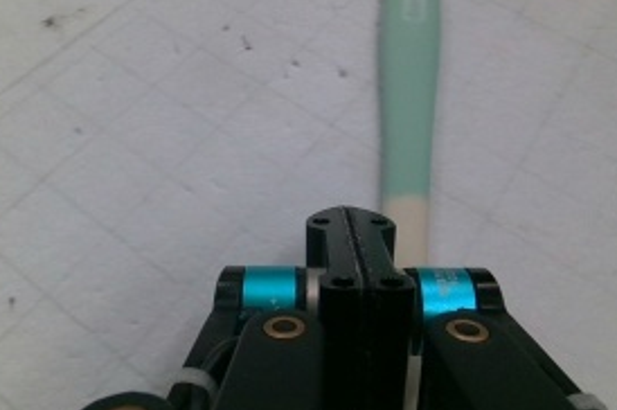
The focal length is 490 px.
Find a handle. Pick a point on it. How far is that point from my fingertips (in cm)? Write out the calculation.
Where the fingertips would meet: pixel (341, 260), depth ≈ 11.4 cm
Handle: pixel (410, 82), depth ≈ 14.2 cm
Ahead = object depth − fingertip depth = 14.2 − 11.4 = 2.8 cm
Right of the fingertips ≈ 2.3 cm
Down from the fingertips ≈ -5.0 cm
Distance = √(ahead² + right² + down²) = √(2.8² + 2.3² + (-5.0)²) = 6.2 cm
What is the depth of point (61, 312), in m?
0.107
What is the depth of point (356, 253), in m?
0.087
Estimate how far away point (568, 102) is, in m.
0.145
